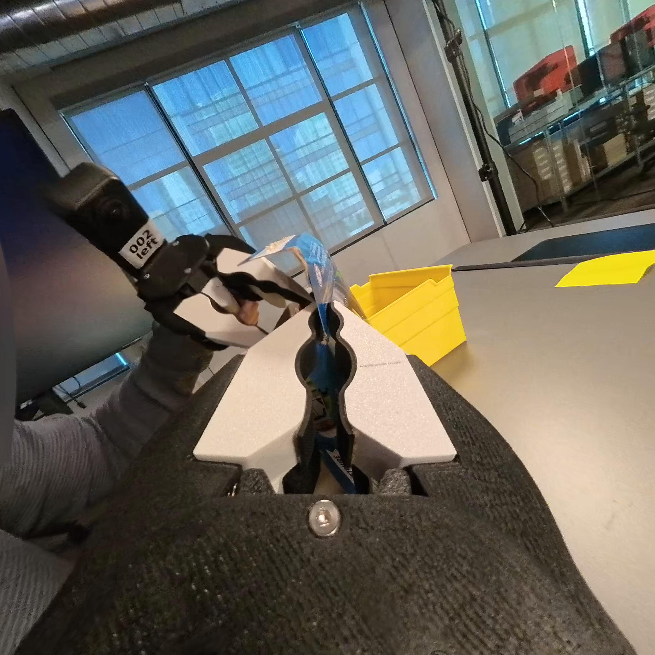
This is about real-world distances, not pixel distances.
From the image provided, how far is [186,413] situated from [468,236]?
390.6 cm

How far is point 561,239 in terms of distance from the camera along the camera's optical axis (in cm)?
49.8

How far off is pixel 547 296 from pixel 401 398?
0.39m

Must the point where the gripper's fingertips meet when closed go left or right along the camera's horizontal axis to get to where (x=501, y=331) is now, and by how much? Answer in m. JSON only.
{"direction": "right", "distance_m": 0.216}

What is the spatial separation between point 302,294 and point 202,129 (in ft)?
10.48

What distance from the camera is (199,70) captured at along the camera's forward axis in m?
2.49

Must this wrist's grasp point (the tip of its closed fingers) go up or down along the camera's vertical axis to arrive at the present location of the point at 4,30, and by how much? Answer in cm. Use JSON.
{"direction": "up", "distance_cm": 164.2}

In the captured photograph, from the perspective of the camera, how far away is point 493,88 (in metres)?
3.31

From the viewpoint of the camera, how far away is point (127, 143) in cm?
241.3

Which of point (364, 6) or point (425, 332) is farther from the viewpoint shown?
point (364, 6)

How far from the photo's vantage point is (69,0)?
1.58m

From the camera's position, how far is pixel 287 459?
7.1 centimetres

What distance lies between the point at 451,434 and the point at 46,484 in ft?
1.38

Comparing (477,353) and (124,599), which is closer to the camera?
(124,599)

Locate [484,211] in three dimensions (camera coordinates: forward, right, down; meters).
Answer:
(3.008, 1.716, -1.272)

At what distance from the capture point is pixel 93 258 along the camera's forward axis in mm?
1164

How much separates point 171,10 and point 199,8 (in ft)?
0.63

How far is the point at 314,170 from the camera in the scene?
113.85 inches

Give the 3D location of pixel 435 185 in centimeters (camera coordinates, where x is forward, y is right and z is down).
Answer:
(318.9, 125.3, -165.3)

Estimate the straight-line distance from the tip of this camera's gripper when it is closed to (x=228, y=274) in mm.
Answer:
116

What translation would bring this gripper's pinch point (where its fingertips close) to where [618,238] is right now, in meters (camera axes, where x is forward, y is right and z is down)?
(0.244, 0.422, -0.115)

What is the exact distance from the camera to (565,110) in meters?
2.67

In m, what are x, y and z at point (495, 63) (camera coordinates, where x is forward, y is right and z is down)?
(3.263, 1.999, -3.133)

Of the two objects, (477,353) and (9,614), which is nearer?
(9,614)

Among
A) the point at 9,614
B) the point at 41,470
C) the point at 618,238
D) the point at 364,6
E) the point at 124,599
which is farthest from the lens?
the point at 364,6

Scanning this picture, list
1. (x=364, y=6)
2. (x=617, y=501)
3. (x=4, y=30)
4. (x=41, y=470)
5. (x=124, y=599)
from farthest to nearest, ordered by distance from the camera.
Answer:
1. (x=364, y=6)
2. (x=4, y=30)
3. (x=41, y=470)
4. (x=617, y=501)
5. (x=124, y=599)

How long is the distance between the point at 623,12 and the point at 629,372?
6.53m
